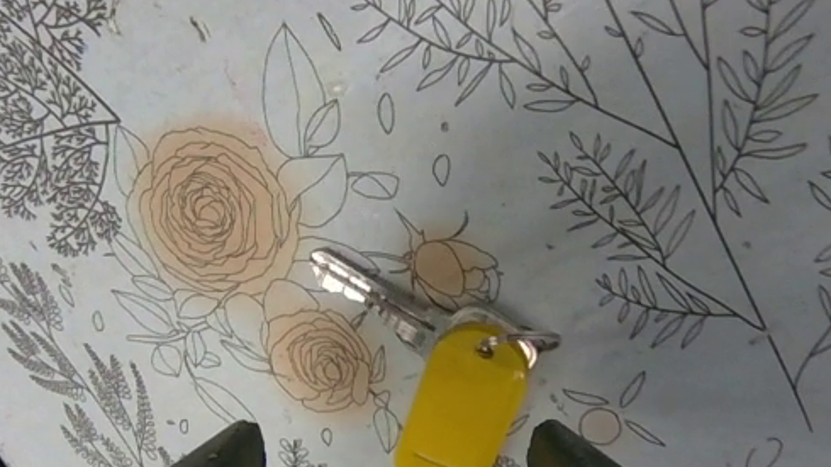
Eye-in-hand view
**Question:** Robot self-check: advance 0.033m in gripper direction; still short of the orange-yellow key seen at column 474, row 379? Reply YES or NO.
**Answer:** NO.

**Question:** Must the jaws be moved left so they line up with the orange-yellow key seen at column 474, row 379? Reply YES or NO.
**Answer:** NO.

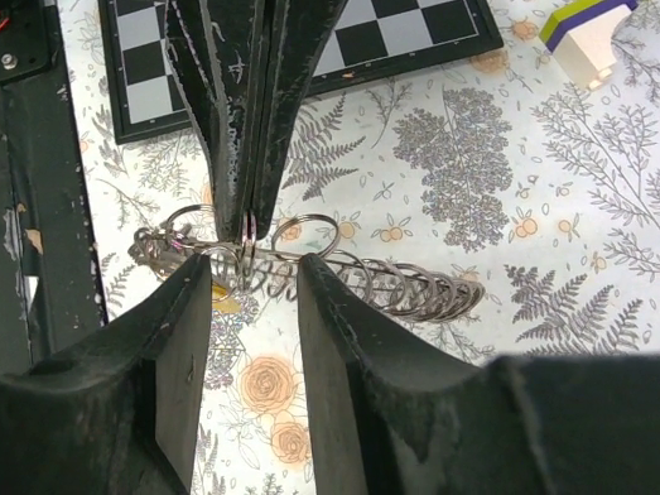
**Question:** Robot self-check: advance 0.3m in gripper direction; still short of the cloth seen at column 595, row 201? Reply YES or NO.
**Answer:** NO.

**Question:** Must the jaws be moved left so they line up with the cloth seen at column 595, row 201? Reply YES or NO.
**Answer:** NO.

